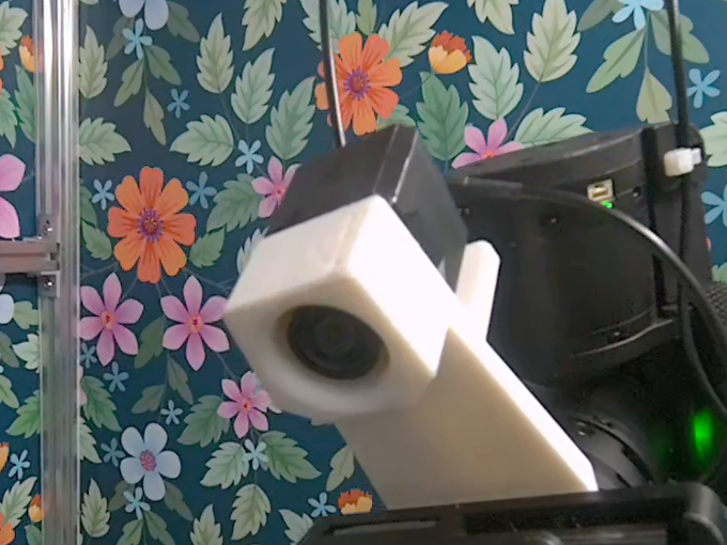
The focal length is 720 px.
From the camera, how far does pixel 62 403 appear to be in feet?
2.754

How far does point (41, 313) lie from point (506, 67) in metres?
0.573

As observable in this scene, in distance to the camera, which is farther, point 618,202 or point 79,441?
point 79,441

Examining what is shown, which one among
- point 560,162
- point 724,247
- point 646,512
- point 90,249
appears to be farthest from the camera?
point 90,249

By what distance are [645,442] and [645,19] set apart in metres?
0.514

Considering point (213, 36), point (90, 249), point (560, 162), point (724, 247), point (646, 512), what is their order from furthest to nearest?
point (90, 249)
point (213, 36)
point (724, 247)
point (560, 162)
point (646, 512)

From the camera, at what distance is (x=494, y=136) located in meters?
0.688

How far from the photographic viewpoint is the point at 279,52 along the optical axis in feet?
2.478

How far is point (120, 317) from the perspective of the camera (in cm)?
83.2

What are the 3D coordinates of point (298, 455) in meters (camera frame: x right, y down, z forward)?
(-0.074, 0.190, 0.764)

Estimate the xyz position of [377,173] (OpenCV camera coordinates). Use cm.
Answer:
(0.2, -1.6, 14.0)

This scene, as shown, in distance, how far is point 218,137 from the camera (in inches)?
30.77

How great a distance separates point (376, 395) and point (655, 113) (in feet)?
1.887

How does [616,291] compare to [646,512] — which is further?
[616,291]

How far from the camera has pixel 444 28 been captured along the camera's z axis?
2.298ft

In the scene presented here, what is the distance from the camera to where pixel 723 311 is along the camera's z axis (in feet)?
0.777

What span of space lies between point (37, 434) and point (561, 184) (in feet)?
2.607

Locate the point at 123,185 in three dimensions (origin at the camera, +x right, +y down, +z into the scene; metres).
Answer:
(-0.279, -0.089, 0.824)

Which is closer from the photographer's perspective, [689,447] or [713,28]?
[689,447]

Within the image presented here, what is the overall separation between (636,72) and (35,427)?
0.726m

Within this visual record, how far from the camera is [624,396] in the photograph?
0.226 meters

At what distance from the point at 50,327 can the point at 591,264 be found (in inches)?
30.16

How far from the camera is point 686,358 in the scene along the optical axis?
23.1 cm
